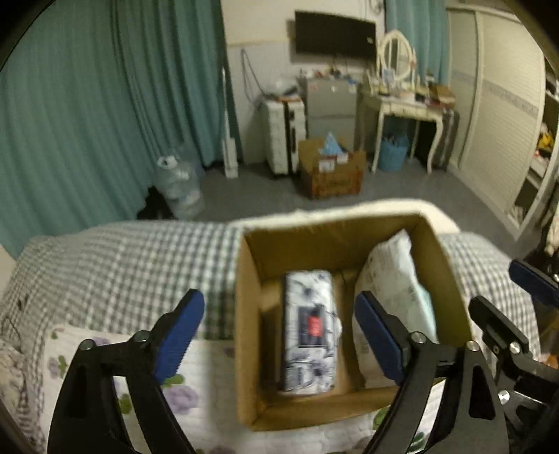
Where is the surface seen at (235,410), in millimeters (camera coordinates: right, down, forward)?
(-49, 208, 188)

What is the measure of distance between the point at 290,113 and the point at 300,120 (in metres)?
0.094

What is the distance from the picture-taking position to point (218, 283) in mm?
293

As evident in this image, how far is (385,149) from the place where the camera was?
5.244 ft

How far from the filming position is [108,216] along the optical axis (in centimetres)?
110.3

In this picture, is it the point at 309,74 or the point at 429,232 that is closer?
the point at 429,232

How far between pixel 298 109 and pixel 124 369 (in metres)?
1.578

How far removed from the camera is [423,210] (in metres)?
0.463

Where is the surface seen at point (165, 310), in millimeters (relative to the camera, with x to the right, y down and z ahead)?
(-158, 108, 262)

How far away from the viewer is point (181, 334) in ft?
0.268

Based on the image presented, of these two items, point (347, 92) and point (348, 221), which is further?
point (347, 92)

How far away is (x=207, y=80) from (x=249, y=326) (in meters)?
1.942

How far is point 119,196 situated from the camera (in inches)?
48.86

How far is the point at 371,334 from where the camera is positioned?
85 mm

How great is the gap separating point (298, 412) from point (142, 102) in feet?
7.099

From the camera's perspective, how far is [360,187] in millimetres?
1475

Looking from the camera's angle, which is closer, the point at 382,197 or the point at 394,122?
the point at 382,197

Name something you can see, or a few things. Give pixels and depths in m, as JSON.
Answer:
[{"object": "printed pack", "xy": [307, 328], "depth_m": 0.173}, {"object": "open box", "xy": [246, 314], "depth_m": 0.185}, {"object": "white pouch", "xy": [395, 293], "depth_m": 0.192}]
